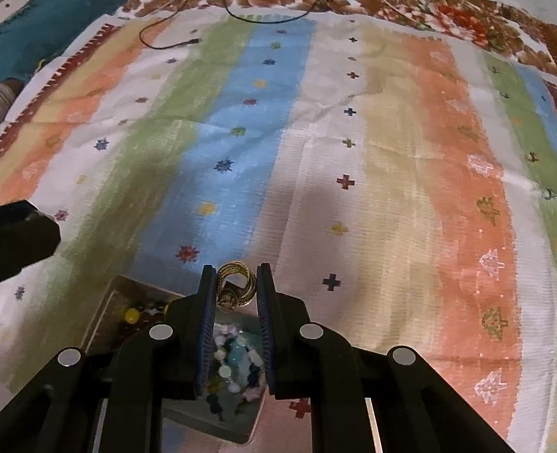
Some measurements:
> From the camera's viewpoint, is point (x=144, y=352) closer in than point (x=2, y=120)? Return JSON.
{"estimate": true}
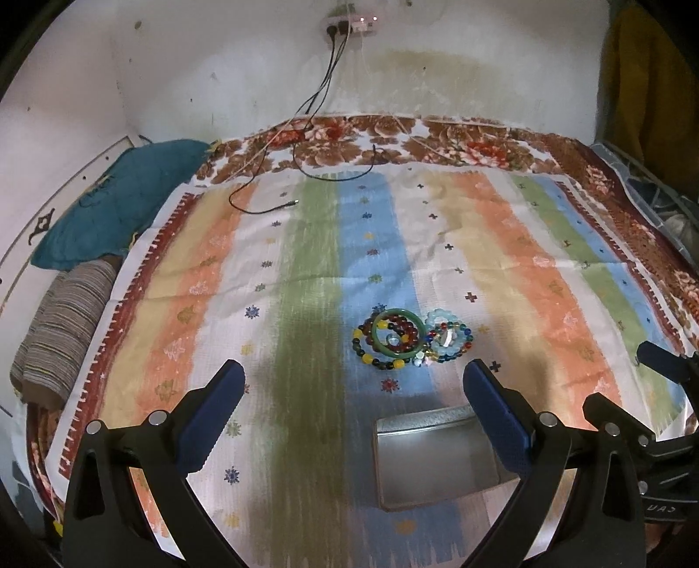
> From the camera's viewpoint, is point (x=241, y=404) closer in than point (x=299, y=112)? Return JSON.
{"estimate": true}
